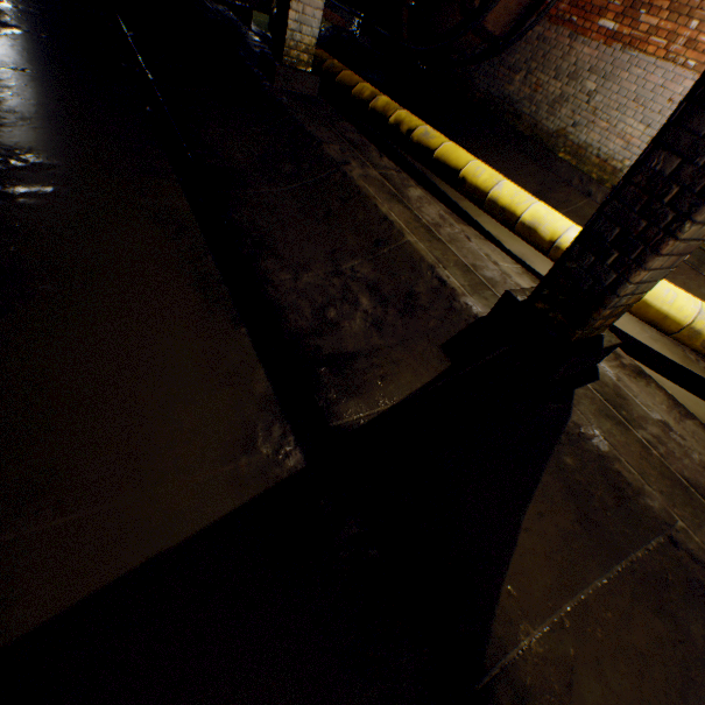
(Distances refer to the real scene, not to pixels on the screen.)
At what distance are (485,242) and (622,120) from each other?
3971 mm

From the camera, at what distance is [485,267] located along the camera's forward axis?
321 cm

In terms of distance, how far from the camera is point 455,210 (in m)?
4.91

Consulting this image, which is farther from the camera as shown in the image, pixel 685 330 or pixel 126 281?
pixel 685 330

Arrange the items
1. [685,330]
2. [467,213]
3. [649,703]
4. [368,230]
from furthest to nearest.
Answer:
[467,213] > [685,330] > [368,230] > [649,703]

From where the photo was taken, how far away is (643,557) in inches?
70.8

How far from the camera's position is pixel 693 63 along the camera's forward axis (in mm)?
5162

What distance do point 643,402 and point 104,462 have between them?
324 centimetres

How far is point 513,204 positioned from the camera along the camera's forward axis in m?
4.24

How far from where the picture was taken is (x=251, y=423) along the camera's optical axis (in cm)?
206

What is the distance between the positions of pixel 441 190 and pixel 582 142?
10.9 ft

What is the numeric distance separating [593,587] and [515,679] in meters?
0.59

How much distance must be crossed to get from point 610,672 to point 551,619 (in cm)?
28

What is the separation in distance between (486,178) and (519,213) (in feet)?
2.03

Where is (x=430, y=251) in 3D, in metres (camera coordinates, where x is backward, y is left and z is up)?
(-3.09, -0.65, 0.85)

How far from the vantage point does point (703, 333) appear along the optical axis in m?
3.55

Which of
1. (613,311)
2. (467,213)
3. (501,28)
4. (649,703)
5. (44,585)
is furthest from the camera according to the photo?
(501,28)

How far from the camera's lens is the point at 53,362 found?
1.95 meters

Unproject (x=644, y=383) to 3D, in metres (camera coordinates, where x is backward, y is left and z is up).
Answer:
(-3.40, -2.70, -0.29)

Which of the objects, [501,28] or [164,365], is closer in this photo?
[164,365]

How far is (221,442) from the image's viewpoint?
1.94 metres

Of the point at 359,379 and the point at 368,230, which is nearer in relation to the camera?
the point at 359,379

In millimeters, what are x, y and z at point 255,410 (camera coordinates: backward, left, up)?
(-2121, 547, -327)
